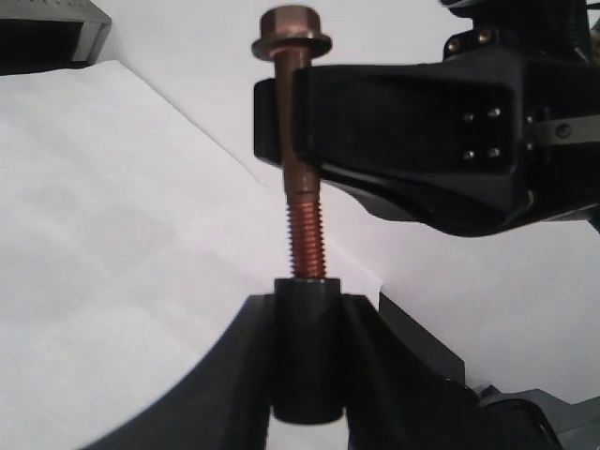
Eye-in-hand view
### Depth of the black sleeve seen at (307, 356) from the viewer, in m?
Approx. 0.105 m

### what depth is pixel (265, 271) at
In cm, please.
Approx. 63.8 cm

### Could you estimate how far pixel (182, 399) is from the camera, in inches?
Approx. 2.8 in

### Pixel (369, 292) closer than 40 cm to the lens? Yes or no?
No

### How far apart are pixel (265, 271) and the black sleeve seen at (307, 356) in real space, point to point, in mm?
Approx. 539 mm

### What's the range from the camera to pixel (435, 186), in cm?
Approx. 13.6 cm

